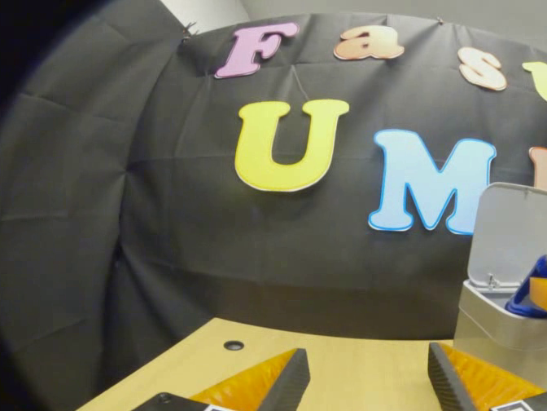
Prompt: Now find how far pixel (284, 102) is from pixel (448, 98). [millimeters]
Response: Estimated: 569 mm.

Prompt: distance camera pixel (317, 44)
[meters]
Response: Approximately 0.857 m.

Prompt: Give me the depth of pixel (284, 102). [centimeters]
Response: Around 84.1 cm.

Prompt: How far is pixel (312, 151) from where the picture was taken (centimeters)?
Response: About 78.8 cm from the camera.

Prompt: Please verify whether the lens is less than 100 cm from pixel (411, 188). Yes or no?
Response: yes

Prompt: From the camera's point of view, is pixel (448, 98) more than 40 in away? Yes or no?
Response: no

